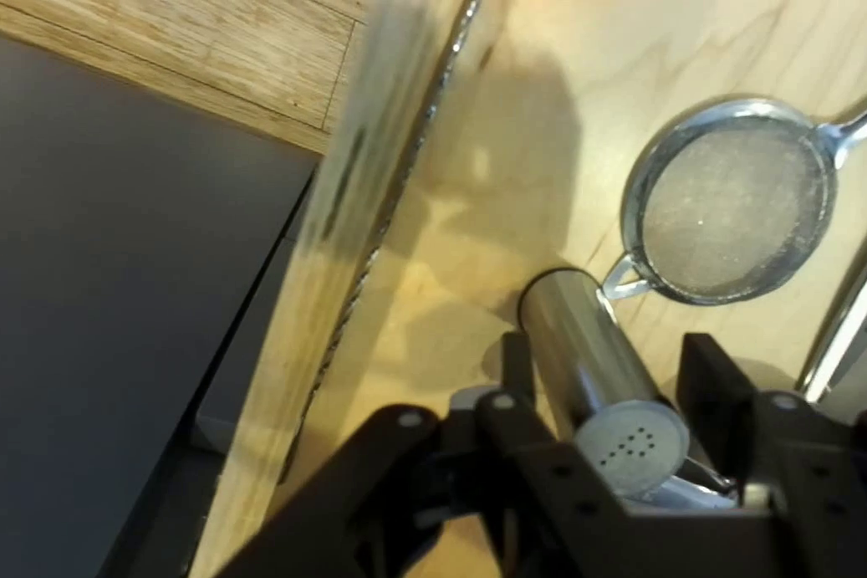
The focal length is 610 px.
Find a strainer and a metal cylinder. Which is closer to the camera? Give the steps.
Strainer: pixel (732, 186), depth ≈ 21.0 cm
Metal cylinder: pixel (613, 412), depth ≈ 15.5 cm
Depths: 15.5 < 21.0
Closer to the camera: metal cylinder
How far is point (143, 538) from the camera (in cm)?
23.2
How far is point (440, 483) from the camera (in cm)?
11.6
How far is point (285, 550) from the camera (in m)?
0.085
